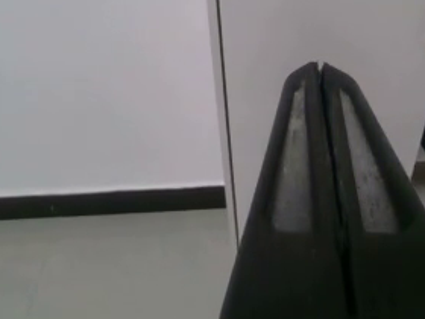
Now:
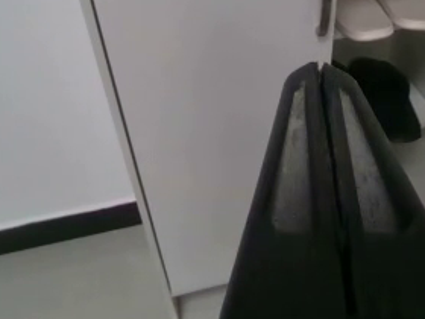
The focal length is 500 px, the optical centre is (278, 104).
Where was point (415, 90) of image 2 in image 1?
out of view
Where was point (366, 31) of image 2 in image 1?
out of view
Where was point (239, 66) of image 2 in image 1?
[345, 67]
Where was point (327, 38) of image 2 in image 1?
out of view
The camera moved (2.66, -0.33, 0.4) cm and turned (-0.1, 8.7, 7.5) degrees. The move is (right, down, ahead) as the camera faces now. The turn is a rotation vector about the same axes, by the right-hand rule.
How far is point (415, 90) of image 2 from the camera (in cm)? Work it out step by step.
Same point in image 1: out of view, so can't triangulate
Depth ≈ 88.9 cm
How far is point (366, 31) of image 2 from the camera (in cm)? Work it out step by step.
Same point in image 1: out of view, so can't triangulate
Depth ≈ 62.2 cm
